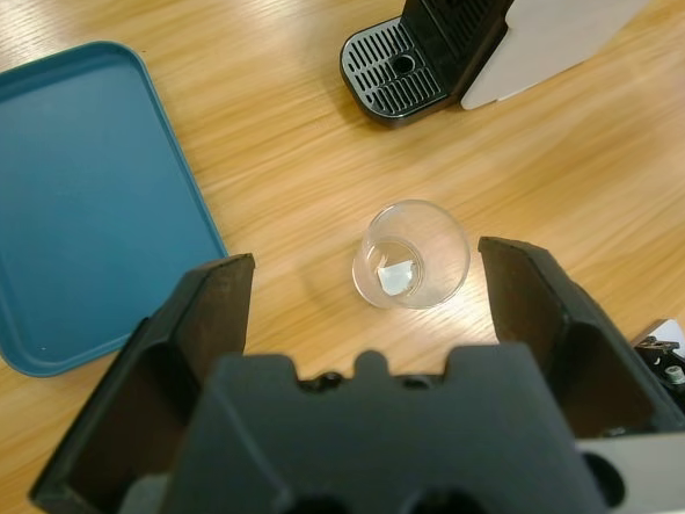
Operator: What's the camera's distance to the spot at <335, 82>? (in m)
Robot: It's roughly 0.326 m from the lens.
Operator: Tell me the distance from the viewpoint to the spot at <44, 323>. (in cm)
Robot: I'd estimate 26.3 cm.
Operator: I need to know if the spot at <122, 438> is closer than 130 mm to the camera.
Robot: yes
